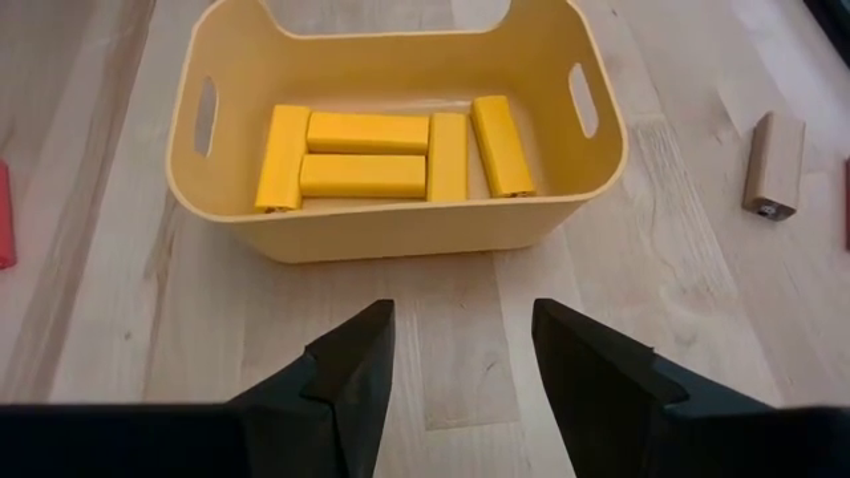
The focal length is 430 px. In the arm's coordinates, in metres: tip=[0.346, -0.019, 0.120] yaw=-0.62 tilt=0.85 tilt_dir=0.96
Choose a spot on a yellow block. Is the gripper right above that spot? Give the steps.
Yellow block: at (509, 178)
Where the gripper would land: (450, 390)
Offset right in the picture ≈ 0.036 m
Offset up in the picture ≈ 0.117 m
Picture right, in the arm's axes = (cos(yaw), sin(yaw)) = (cos(-0.62), sin(-0.62)) = (0.814, -0.581)
Picture up, in the arm's axes = (-sin(yaw), cos(yaw)) = (0.581, 0.814)
Move = offset right × picture right + offset up × picture up = 0.036 × (0.814, -0.581) + 0.117 × (0.581, 0.814) = (0.097, 0.074) m
Goal = tip + move = (0.346, -0.019) + (0.097, 0.074) = (0.443, 0.055) m
Length of the move = √(0.097² + 0.074²) = 0.122 m
Lined up (within 0.02 m)? 0.122 ≥ 0.02, so no
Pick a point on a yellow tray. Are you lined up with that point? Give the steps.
Yellow tray: at (405, 73)
Where the gripper would land: (450, 390)
Offset right in the picture ≈ -0.027 m
Offset up in the picture ≈ 0.191 m
Picture right, in the arm's axes = (cos(yaw), sin(yaw)) = (cos(-0.62), sin(-0.62)) = (0.814, -0.581)
Picture up, in the arm's axes = (-sin(yaw), cos(yaw)) = (0.581, 0.814)
Move = offset right × picture right + offset up × picture up = -0.027 × (0.814, -0.581) + 0.191 × (0.581, 0.814) = (0.089, 0.171) m
Goal = tip + move = (0.346, -0.019) + (0.089, 0.171) = (0.435, 0.152) m
Length of the move = √(0.089² + 0.171²) = 0.193 m
Lined up (within 0.02 m)? 0.193 ≥ 0.02, so no
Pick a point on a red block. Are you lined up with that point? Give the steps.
Red block: at (7, 238)
Where the gripper would land: (450, 390)
Offset right in the picture ≈ -0.246 m
Offset up in the picture ≈ 0.076 m
Picture right, in the arm's axes = (cos(yaw), sin(yaw)) = (cos(-0.62), sin(-0.62)) = (0.814, -0.581)
Picture up, in the arm's axes = (-sin(yaw), cos(yaw)) = (0.581, 0.814)
Move = offset right × picture right + offset up × picture up = -0.246 × (0.814, -0.581) + 0.076 × (0.581, 0.814) = (-0.156, 0.205) m
Goal = tip + move = (0.346, -0.019) + (-0.156, 0.205) = (0.190, 0.186) m
Length of the move = √((-0.156)² + 0.205²) = 0.258 m
Lined up (within 0.02 m)? 0.258 ≥ 0.02, so no
